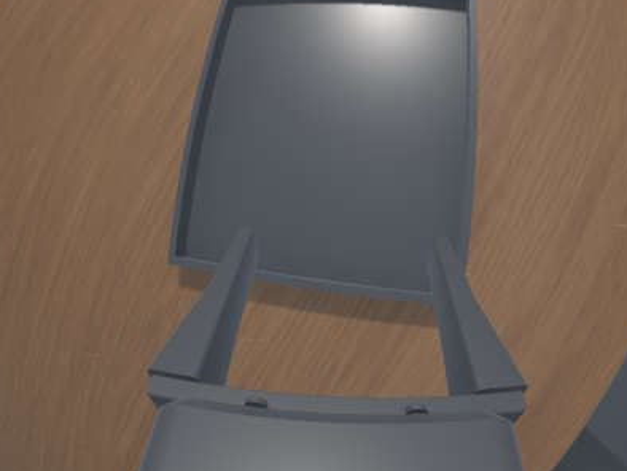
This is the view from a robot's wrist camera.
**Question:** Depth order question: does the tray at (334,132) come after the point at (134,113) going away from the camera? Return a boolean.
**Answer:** false

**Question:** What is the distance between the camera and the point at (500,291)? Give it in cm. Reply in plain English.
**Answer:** Around 22 cm.

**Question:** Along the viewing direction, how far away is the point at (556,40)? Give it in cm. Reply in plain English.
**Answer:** Its depth is about 21 cm.

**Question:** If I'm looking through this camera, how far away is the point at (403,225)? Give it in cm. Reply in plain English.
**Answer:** Somewhere near 23 cm.

